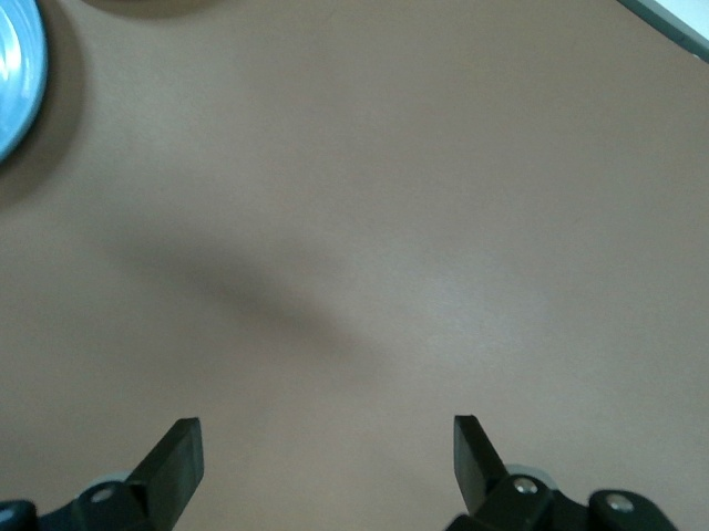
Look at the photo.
Which way is the blue plate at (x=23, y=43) from the fingertips, left or right, and how far? Left 216 mm.
In the wrist cam view, is the blue plate up or down from where the gripper points, and by how much? Up 197 mm.
Give the along-axis distance from the fingertip plane to the blue plate. Approx. 154 mm.
